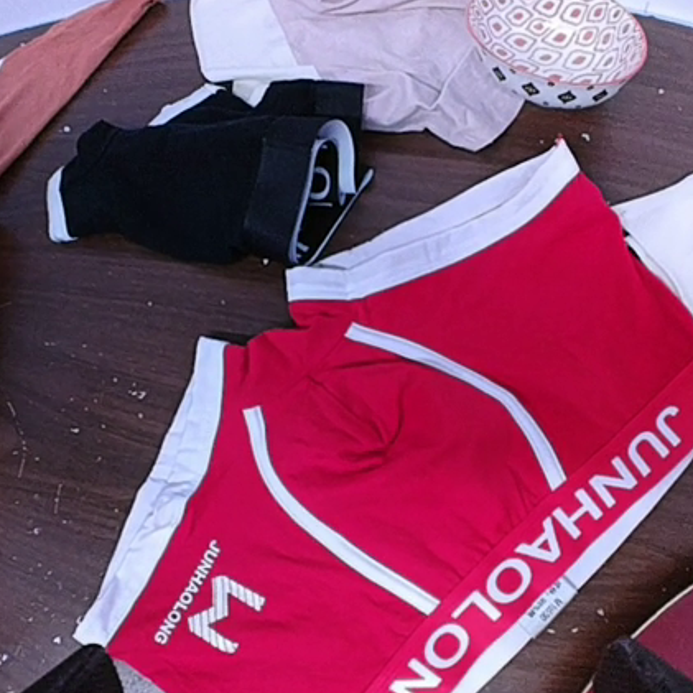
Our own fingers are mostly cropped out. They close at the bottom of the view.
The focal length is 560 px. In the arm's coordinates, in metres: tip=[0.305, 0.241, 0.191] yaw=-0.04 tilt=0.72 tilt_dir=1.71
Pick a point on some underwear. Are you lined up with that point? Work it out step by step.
Underwear: at (392, 483)
Spot straight below the gripper: (415, 601)
Offset right in the image ≈ -0.008 m
Offset up in the image ≈ 0.058 m
Image right, in the arm's axes = (cos(yaw), sin(yaw)) = (cos(-0.04), sin(-0.04)) = (0.999, -0.040)
Image up, in the arm's axes = (-sin(yaw), cos(yaw)) = (0.040, 0.999)
Move = offset right * image right + offset up * image up = -0.008 * (0.999, -0.040) + 0.058 * (0.040, 0.999) = (-0.006, 0.058) m
Goal = tip + move = (0.305, 0.241) + (-0.006, 0.058) = (0.299, 0.299) m
Distance to move = sqrt((-0.006)^2 + 0.058^2) = 0.058 m
Lined up (within 0.02 m)? 0.058 >= 0.02, so no
